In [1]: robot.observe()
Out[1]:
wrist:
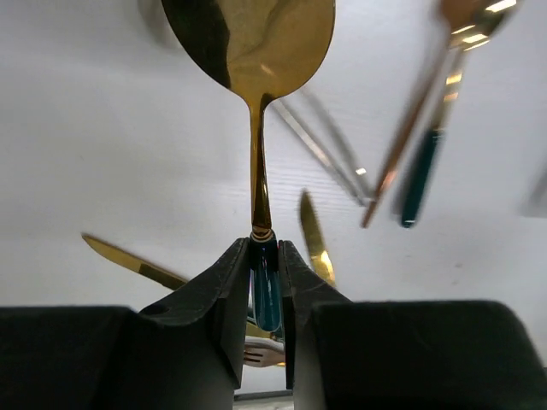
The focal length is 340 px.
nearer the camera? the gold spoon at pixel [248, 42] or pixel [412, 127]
The gold spoon at pixel [248, 42].
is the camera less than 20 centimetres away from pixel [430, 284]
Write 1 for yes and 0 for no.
0
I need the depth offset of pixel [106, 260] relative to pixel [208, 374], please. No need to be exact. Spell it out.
Nineteen centimetres.
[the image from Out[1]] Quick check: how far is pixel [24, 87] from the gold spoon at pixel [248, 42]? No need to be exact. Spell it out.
Sixteen centimetres.
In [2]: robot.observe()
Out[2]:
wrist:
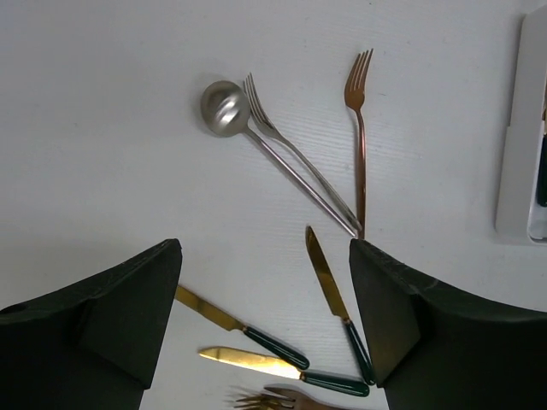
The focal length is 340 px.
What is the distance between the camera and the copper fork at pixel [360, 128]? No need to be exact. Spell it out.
Thirty-five centimetres.
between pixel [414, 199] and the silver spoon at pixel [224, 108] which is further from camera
Pixel [414, 199].
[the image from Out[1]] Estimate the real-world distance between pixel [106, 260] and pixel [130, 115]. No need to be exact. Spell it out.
Eleven centimetres.
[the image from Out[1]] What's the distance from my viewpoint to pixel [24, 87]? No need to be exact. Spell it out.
Eighteen centimetres.
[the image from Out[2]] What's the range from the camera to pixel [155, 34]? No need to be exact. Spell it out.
Thirty-one centimetres.
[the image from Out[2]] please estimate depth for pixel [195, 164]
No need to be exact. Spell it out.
Thirty-two centimetres.
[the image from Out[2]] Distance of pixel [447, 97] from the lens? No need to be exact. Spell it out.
Thirty-eight centimetres.
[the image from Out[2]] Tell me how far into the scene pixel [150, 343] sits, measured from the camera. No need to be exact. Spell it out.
Eleven centimetres.
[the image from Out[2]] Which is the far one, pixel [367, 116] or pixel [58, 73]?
Pixel [367, 116].
